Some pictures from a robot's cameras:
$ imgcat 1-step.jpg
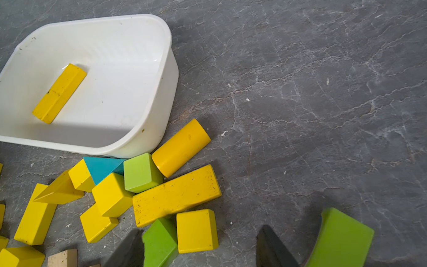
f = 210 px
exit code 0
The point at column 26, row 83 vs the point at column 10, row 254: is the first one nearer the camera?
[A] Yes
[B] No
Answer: [B] No
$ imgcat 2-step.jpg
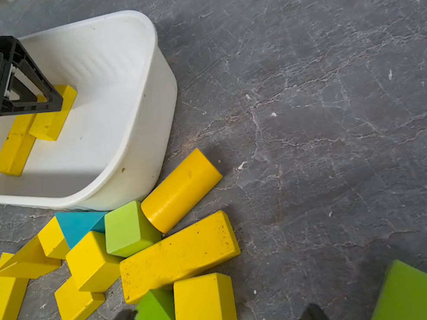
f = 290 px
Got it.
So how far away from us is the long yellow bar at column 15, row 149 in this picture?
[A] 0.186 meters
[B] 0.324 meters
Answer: [B] 0.324 meters
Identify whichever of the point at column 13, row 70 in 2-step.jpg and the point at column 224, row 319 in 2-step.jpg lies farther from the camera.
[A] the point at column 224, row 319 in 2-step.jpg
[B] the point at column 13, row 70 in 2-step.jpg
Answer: [B] the point at column 13, row 70 in 2-step.jpg
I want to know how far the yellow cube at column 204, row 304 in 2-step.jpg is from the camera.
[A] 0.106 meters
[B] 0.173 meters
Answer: [B] 0.173 meters
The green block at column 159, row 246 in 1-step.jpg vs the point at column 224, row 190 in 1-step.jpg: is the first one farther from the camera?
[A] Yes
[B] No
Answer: [B] No
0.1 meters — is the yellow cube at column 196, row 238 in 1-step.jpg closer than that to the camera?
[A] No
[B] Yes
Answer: [A] No
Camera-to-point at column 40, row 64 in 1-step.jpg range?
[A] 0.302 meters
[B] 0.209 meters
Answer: [A] 0.302 meters
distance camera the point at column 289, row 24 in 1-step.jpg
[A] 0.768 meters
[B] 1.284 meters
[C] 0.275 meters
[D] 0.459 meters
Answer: [C] 0.275 meters
